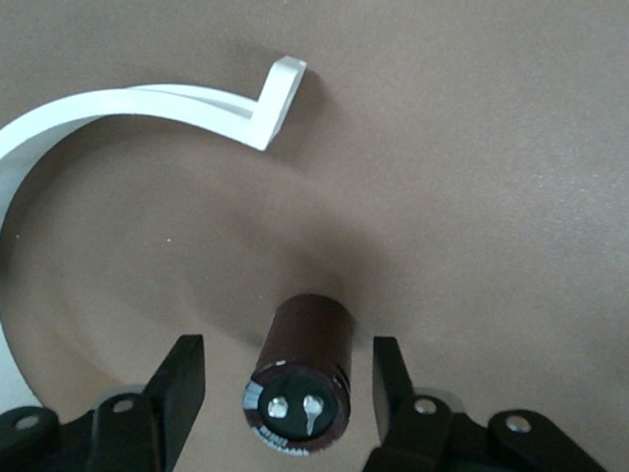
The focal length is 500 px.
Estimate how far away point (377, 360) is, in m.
0.148
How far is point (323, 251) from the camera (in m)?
0.168
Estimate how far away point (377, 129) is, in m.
0.158
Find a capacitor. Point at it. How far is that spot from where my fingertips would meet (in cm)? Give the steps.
Where the fingertips would meet: at (286, 378), depth: about 16.4 cm
Capacitor: at (297, 389), depth: about 12.9 cm
Forward = object depth - fingertip depth = 12.9 - 16.4 = -3.5 cm
Right of the fingertips: about 0.5 cm
Down from the fingertips: about -1.1 cm
Straight-line distance = sqrt(forward^2 + right^2 + down^2) = sqrt((-3.5)^2 + 0.5^2 + (-1.1)^2) = 3.7 cm
